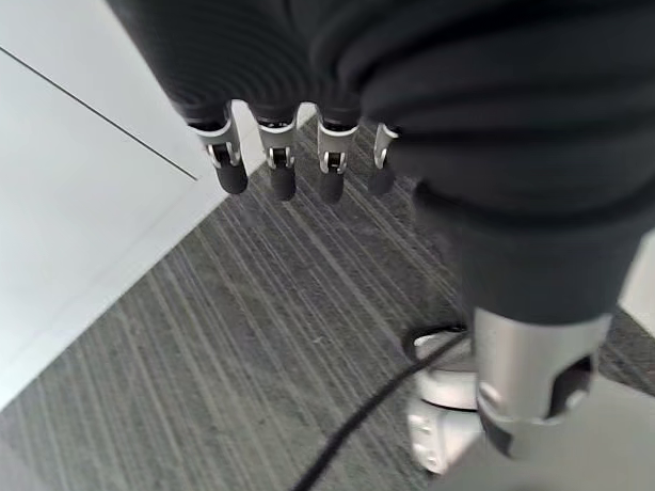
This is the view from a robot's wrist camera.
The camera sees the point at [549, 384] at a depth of 7.2 cm.
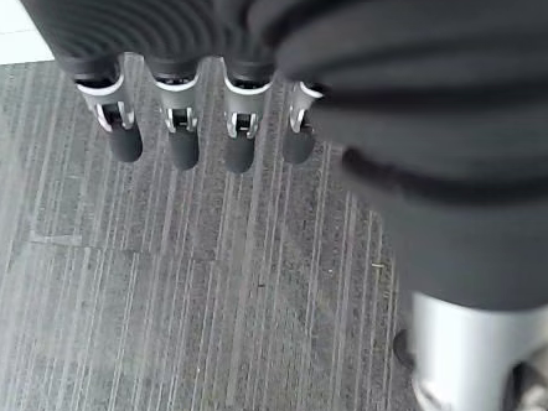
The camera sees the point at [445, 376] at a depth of 8.2 cm.
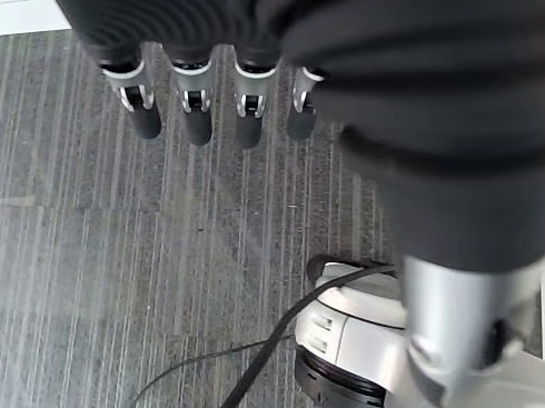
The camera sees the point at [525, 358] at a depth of 16.9 cm.
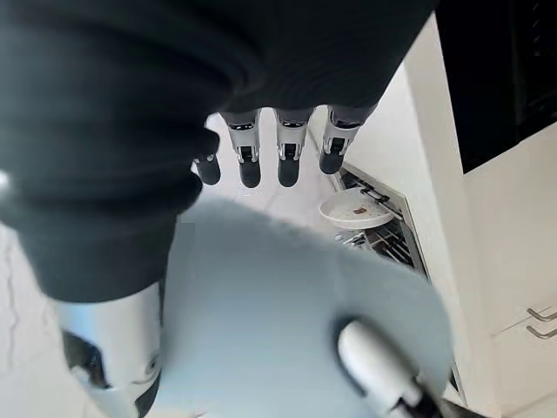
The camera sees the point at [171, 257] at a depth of 11.7 cm.
